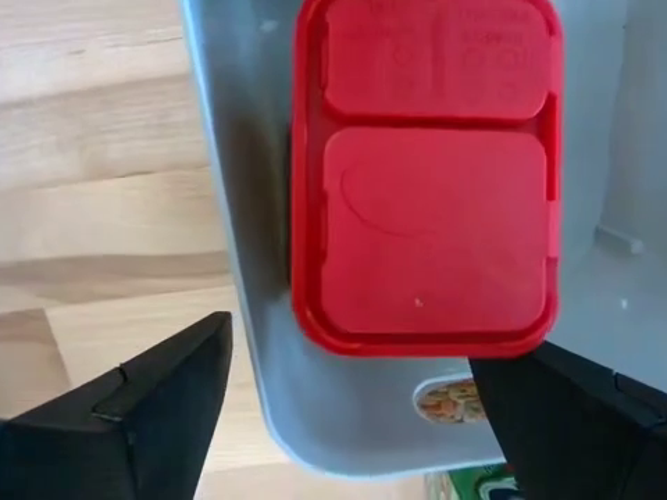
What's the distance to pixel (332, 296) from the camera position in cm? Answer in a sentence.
That's 7.6 centimeters.

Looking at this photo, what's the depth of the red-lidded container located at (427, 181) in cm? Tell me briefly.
About 7.7 centimeters from the camera.

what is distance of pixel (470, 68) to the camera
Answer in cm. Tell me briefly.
Looks like 7.6 centimeters.

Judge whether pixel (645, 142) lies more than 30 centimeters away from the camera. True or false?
False.

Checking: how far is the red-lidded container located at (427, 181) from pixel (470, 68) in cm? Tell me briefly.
approx 2.0 centimeters

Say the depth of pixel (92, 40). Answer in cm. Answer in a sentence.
I'd estimate 14.2 centimeters.

